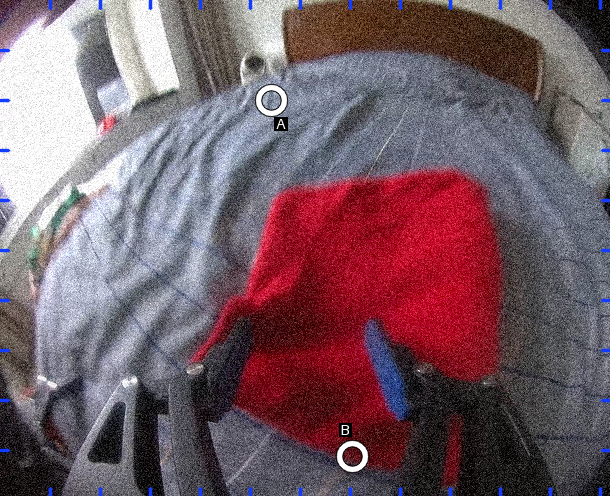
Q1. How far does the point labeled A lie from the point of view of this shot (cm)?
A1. roughly 57.9 cm

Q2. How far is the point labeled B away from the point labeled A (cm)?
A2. roughly 77.1 cm

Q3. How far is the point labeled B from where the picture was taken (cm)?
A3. roughly 9.9 cm

